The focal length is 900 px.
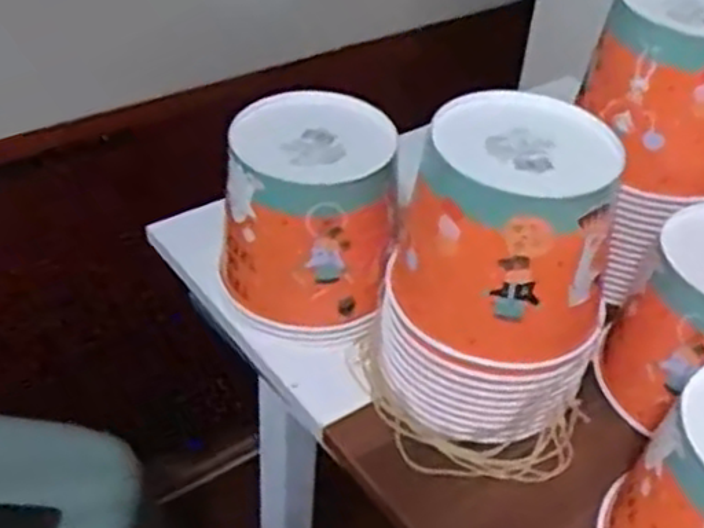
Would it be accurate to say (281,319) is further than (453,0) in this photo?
No

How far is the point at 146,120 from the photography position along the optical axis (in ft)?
3.33

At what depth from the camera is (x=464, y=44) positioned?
127.2 cm

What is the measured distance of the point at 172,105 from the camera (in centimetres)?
105.1

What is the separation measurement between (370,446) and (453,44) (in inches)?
29.87

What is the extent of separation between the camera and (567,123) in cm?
60.6

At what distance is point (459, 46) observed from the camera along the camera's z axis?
4.168 ft

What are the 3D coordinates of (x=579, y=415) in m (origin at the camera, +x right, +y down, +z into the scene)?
(0.173, 0.115, 0.675)

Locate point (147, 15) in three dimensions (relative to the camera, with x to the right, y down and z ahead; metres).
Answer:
(-0.248, -0.301, 1.104)

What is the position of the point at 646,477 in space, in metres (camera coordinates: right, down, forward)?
(0.184, 0.134, 0.553)

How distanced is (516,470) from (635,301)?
159mm

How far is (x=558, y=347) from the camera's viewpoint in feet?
2.04

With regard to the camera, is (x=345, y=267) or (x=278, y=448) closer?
(x=345, y=267)

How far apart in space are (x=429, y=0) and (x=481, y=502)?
781 millimetres

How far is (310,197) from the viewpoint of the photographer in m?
0.66

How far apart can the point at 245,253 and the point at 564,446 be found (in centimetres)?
28.2

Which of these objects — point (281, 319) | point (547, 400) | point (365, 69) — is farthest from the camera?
point (365, 69)

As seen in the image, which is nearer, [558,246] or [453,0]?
[558,246]

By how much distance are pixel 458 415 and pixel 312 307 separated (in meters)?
0.14

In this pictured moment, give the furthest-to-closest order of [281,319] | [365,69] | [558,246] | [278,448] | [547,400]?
[365,69] → [278,448] → [281,319] → [547,400] → [558,246]

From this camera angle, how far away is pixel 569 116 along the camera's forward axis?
61.0 cm

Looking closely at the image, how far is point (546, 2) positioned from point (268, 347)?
79.8cm

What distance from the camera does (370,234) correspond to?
68.4cm
